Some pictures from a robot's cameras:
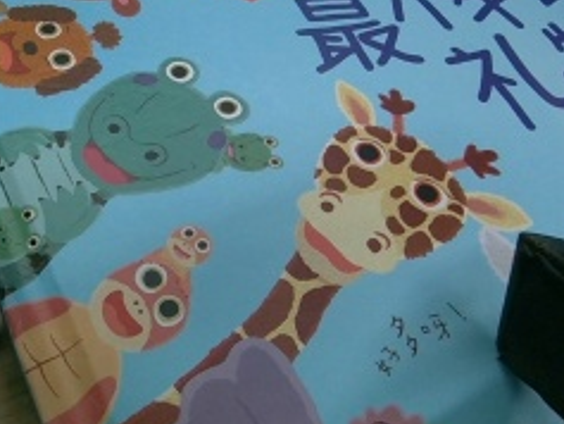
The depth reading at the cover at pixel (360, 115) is 5 inches.
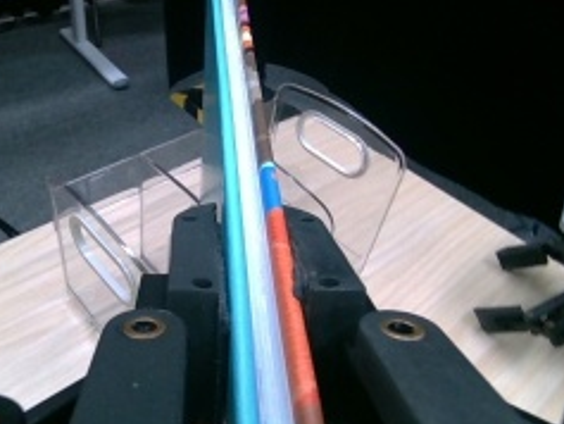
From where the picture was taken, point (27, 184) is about 54 inches away.
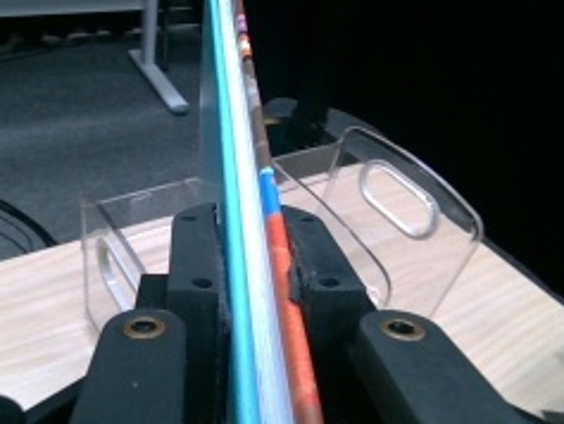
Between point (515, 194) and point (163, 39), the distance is 65 inches.
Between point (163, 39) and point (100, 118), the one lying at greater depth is point (163, 39).
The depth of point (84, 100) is 70 inches.
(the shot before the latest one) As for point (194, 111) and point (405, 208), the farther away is point (194, 111).
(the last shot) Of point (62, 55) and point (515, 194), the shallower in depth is point (515, 194).
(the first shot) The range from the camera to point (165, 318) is 3 inches.
